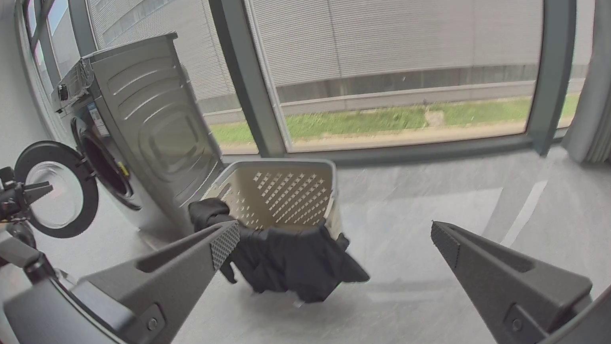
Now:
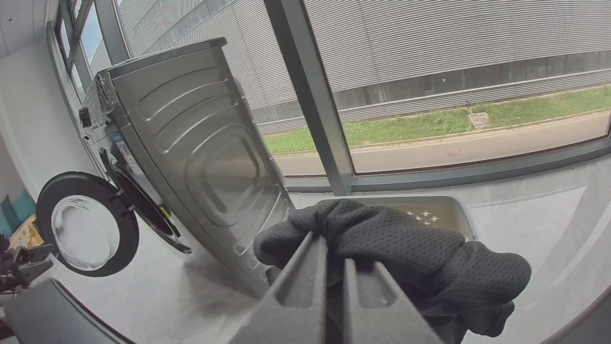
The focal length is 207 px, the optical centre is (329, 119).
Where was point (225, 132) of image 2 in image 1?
[171, 108]
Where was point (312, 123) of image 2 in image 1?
[245, 105]
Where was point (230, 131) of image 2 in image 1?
[176, 107]
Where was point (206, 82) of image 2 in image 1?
[159, 68]
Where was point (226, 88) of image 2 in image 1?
[175, 73]
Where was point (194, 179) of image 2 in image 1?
[145, 142]
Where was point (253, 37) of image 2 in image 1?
[203, 31]
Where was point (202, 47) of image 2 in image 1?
[159, 40]
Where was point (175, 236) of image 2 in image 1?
[129, 194]
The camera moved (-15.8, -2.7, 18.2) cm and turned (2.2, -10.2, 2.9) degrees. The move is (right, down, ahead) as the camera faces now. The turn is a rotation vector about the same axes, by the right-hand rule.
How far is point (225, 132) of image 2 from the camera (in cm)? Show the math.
In image 1: (171, 108)
Lens distortion: too large to triangulate
Depth ≈ 57.4 cm
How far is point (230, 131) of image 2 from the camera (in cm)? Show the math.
In image 1: (176, 107)
Lens distortion: too large to triangulate
Depth ≈ 59.4 cm
